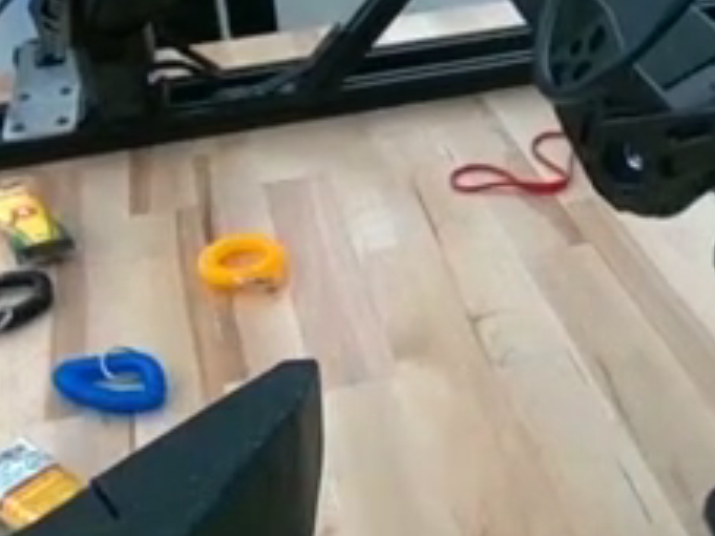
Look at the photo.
(1) How far back from the lens is point x=310, y=168?
Solution: Depth: 69.5 cm.
(2) what is the distance from camera to point x=259, y=212 minus the distance to point x=644, y=20
Solution: It's 27.2 cm deeper.
(3) What depth does the camera see point x=152, y=96 at?
Solution: I'd estimate 74.1 cm.
(4) Less than 24 cm from the camera: is that where point x=83, y=370 is?
Solution: no
